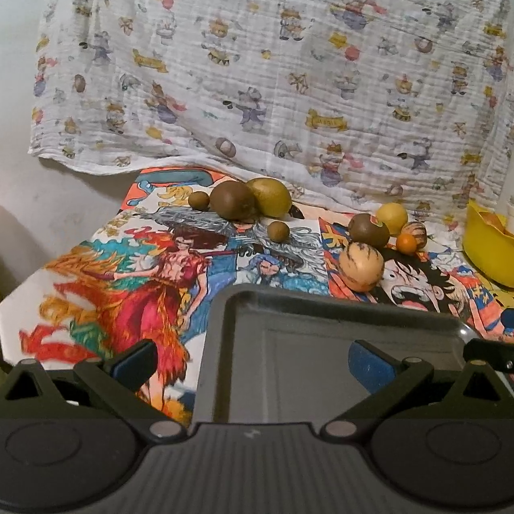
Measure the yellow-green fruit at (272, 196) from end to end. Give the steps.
Actual span ≈ 6.3 cm
Edge pixels: (262, 177), (282, 216)
Apparent span = sqrt((282 - 262)^2 + (216 - 177)^2) = 44 px
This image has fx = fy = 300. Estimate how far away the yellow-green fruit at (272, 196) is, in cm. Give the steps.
Distance = focal length * actual span / apparent span = 300 * 6.3 / 44 = 43.0 cm
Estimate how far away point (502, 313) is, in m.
0.30
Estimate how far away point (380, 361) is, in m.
0.10
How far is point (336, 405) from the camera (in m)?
0.20
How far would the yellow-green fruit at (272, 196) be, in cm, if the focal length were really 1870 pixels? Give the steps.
Distance = focal length * actual span / apparent span = 1870 * 6.3 / 44 = 267.8 cm
